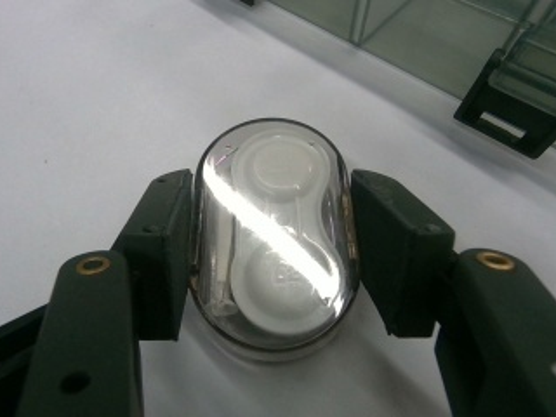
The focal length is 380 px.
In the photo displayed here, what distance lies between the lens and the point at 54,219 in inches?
4.40

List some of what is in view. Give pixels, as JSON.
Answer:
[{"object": "small oval clear case", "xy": [271, 252]}]

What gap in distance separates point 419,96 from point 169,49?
0.316 ft

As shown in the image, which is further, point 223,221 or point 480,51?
point 480,51

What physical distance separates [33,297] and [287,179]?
7.8 centimetres

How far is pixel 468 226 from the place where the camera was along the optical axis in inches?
4.44

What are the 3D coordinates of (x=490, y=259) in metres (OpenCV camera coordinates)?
(0.038, 0.009, 0.072)

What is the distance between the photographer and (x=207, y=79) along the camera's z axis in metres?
0.140

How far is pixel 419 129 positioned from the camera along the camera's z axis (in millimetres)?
129

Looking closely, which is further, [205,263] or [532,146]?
[532,146]

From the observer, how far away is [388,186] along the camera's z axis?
8.9 centimetres

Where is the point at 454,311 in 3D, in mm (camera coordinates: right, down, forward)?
(31, 19, 70)

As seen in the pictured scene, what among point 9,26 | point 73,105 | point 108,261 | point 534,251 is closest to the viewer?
point 108,261

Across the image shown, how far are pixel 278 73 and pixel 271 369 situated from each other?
0.101 m

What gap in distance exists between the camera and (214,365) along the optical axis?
0.310ft

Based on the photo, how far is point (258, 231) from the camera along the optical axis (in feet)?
0.283

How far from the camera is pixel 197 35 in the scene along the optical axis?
0.151 m
